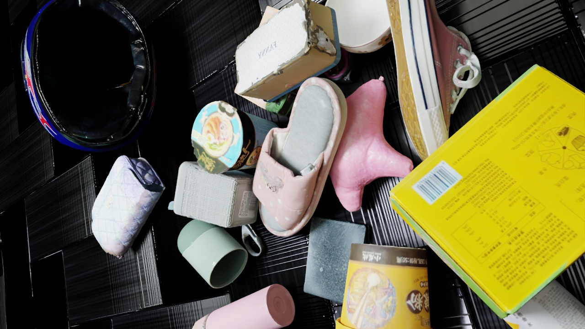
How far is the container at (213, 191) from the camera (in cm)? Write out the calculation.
Edges: (175, 186), (258, 208)
Real size: about 14.0 cm
Size in pixels = sqrt((258 - 175)^2 + (208 - 186)^2) = 86 px
Focal length: about 420 px
Distance from the camera = focal length * real size / size in pixels = 420 * 14.0 / 86 = 68.4 cm
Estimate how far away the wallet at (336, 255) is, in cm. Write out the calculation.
Edges: (339, 220), (326, 299)
Real size: about 11.7 cm
Size in pixels = sqrt((339 - 326)^2 + (299 - 220)^2) = 80 px
Distance from the camera = focal length * real size / size in pixels = 420 * 11.7 / 80 = 61.4 cm
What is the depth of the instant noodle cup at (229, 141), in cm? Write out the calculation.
Edges: (192, 126), (259, 155)
Real size: about 11.6 cm
Size in pixels = sqrt((259 - 192)^2 + (155 - 126)^2) = 73 px
Distance from the camera = focal length * real size / size in pixels = 420 * 11.6 / 73 = 66.7 cm
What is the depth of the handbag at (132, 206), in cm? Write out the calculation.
Edges: (147, 161), (99, 245)
Real size: about 20.7 cm
Size in pixels = sqrt((147 - 99)^2 + (245 - 161)^2) = 97 px
Distance from the camera = focal length * real size / size in pixels = 420 * 20.7 / 97 = 89.6 cm
